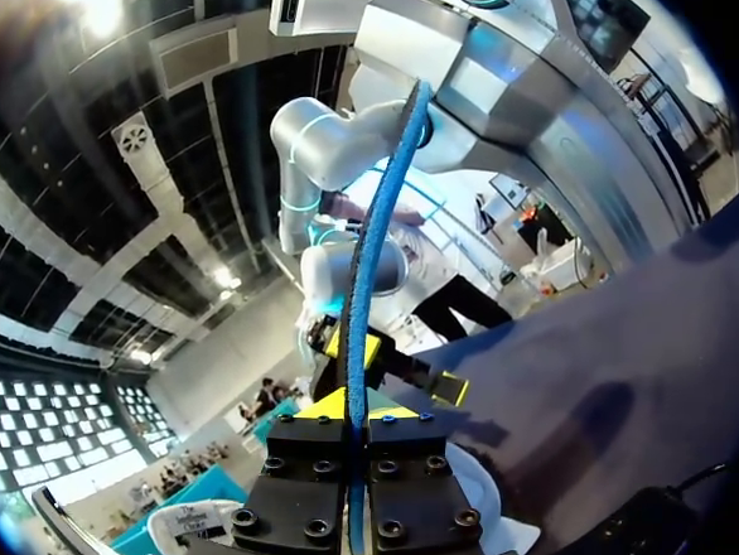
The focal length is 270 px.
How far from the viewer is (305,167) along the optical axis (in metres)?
0.418

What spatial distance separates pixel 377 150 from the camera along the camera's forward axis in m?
0.442

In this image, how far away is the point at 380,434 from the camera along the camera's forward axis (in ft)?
0.234

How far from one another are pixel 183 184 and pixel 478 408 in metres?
5.438

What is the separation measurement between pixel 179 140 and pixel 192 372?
5.602 meters

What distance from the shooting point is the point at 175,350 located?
5749 mm

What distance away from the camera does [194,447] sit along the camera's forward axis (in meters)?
4.687

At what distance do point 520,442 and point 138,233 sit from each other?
218.34 inches

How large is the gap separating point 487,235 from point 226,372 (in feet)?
21.020

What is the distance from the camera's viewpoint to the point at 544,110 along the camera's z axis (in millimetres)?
344

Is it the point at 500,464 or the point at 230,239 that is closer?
the point at 500,464

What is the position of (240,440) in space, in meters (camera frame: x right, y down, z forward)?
(-3.024, 3.850, 4.901)

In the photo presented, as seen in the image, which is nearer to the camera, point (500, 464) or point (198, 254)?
point (500, 464)

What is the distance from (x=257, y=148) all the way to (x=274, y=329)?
4.248m

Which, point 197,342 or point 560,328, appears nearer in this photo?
point 560,328

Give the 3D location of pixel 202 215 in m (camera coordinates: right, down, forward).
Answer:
(-3.476, -1.347, 4.699)

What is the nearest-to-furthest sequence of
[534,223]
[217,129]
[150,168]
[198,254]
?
[534,223] < [150,168] < [217,129] < [198,254]

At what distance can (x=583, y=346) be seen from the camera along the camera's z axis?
200 mm

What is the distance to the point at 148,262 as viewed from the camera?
4.256 m

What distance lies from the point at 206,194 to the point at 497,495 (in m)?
5.785

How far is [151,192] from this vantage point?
327.2 centimetres

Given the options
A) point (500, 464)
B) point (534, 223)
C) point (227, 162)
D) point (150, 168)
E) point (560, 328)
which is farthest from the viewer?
point (227, 162)

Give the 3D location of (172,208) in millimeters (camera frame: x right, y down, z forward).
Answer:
(-3633, -1324, 3846)
